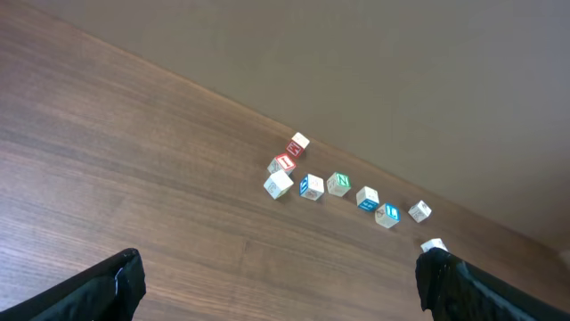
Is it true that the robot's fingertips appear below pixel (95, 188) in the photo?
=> Yes.
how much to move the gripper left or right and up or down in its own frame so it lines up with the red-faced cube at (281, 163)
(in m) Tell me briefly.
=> Move 0.008 metres left and 0.144 metres down.
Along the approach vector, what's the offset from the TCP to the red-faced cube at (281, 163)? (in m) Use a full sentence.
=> Measured along the approach axis, the fingertips are short of the red-faced cube at (281, 163) by 0.360 metres.
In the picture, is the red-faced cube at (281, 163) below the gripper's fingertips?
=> No.
